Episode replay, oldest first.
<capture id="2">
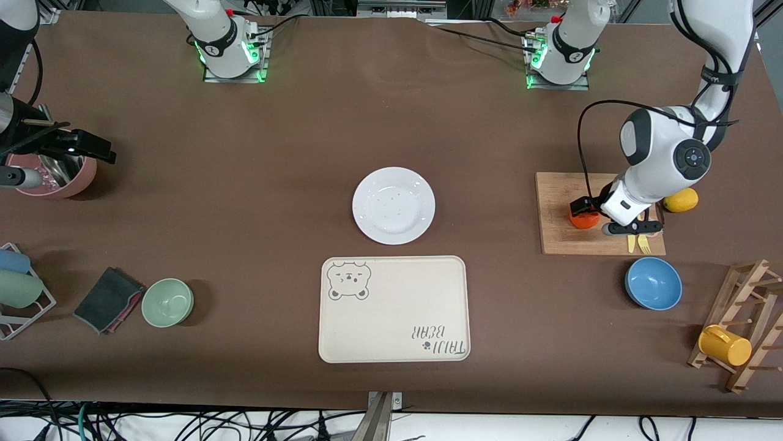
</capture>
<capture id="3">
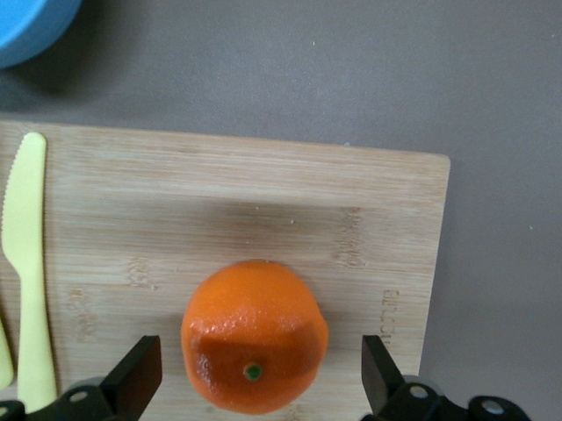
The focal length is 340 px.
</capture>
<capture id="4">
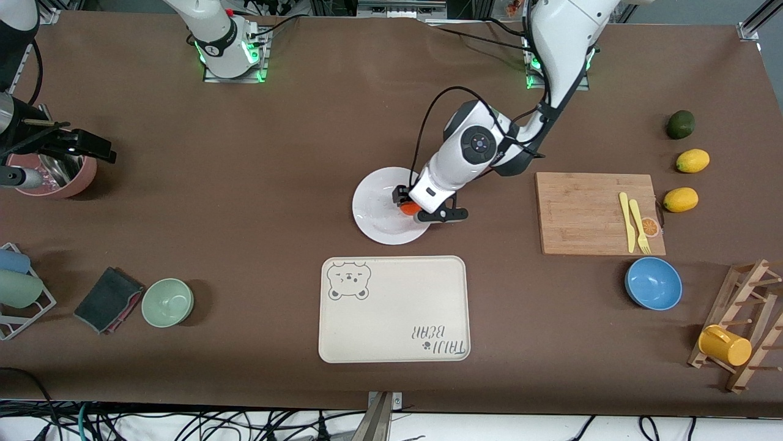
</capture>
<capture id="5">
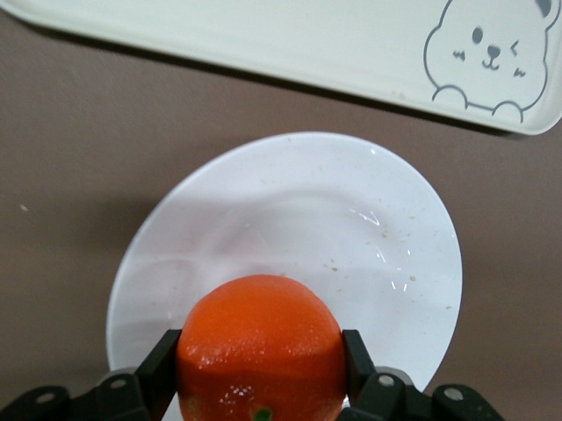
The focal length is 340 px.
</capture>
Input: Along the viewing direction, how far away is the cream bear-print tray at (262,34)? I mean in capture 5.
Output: 19 cm
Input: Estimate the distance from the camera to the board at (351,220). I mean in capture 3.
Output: 20 cm
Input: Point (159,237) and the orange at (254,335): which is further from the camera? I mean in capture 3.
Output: Point (159,237)
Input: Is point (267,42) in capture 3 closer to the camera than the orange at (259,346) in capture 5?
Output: No
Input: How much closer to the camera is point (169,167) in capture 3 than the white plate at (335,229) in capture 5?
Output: 4 cm
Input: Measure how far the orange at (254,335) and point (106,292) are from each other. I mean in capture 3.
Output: 10 cm
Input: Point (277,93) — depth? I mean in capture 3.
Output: 20 cm
